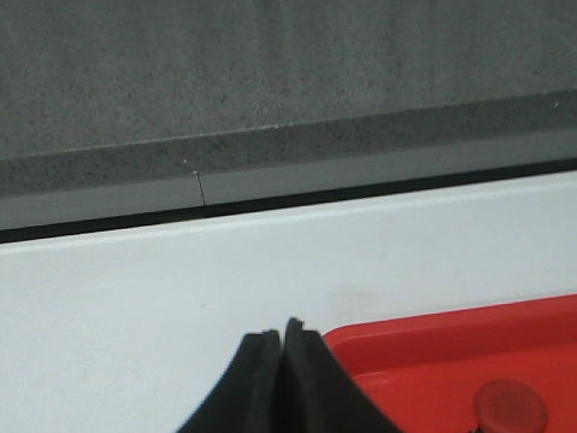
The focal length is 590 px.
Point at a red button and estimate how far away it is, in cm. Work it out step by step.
Pixel: (511, 411)
Endpoints: (475, 413), (547, 413)
Apparent size = 547 − 475 = 72 px
Real size ≈ 3.7 cm
Distance from the camera = focal length × real size ÷ apparent size = 590 × 3.7 ÷ 72 = 30.3 cm
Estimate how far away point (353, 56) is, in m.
0.625
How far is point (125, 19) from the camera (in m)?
0.762
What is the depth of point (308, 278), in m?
0.521
